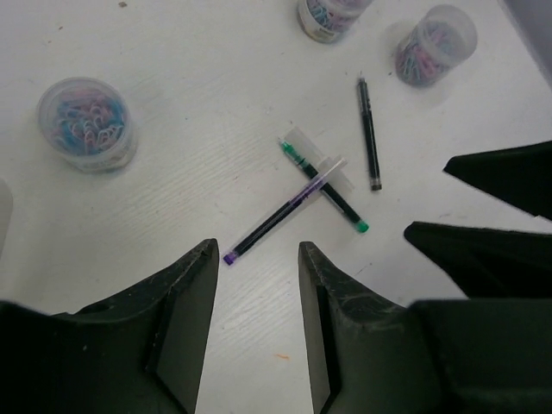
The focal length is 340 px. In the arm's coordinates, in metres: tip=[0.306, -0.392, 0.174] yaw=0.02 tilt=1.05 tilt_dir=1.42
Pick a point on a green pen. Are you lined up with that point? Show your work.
Green pen: at (302, 163)
Spot straight below the gripper: (214, 253)
Error right in the picture ≈ 0.079 m
Error up in the picture ≈ 0.084 m
Picture right, in the arm's axes = (cos(yaw), sin(yaw)) = (cos(0.02), sin(0.02)) = (1.000, 0.020)
Picture up, in the arm's axes = (-sin(yaw), cos(yaw)) = (-0.020, 1.000)
Move = error right × picture right + error up × picture up = 0.079 × (1.000, 0.020) + 0.084 × (-0.020, 1.000) = (0.077, 0.086) m
New position = tip + move = (0.306, -0.392) + (0.077, 0.086) = (0.383, -0.306) m
Distance to move = √(0.077² + 0.086²) = 0.115 m
Lined up (within 0.02 m)? 0.115 ≥ 0.02, so no
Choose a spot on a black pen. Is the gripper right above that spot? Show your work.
Black pen: at (363, 88)
Spot straight below the gripper: (214, 253)
Error right in the picture ≈ 0.142 m
Error up in the picture ≈ 0.166 m
Picture right, in the arm's axes = (cos(yaw), sin(yaw)) = (cos(0.02), sin(0.02)) = (1.000, 0.020)
Picture up, in the arm's axes = (-sin(yaw), cos(yaw)) = (-0.020, 1.000)
Move = error right × picture right + error up × picture up = 0.142 × (1.000, 0.020) + 0.166 × (-0.020, 1.000) = (0.139, 0.169) m
New position = tip + move = (0.306, -0.392) + (0.139, 0.169) = (0.445, -0.223) m
Distance to move = √(0.139² + 0.169²) = 0.219 m
Lined up (within 0.02 m)? 0.219 ≥ 0.02, so no
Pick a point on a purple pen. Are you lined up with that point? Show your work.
Purple pen: at (315, 185)
Spot straight below the gripper: (214, 253)
Error right in the picture ≈ 0.093 m
Error up in the picture ≈ 0.065 m
Picture right, in the arm's axes = (cos(yaw), sin(yaw)) = (cos(0.02), sin(0.02)) = (1.000, 0.020)
Picture up, in the arm's axes = (-sin(yaw), cos(yaw)) = (-0.020, 1.000)
Move = error right × picture right + error up × picture up = 0.093 × (1.000, 0.020) + 0.065 × (-0.020, 1.000) = (0.092, 0.067) m
New position = tip + move = (0.306, -0.392) + (0.092, 0.067) = (0.398, -0.325) m
Distance to move = √(0.092² + 0.067²) = 0.114 m
Lined up (within 0.02 m)? 0.114 ≥ 0.02, so no
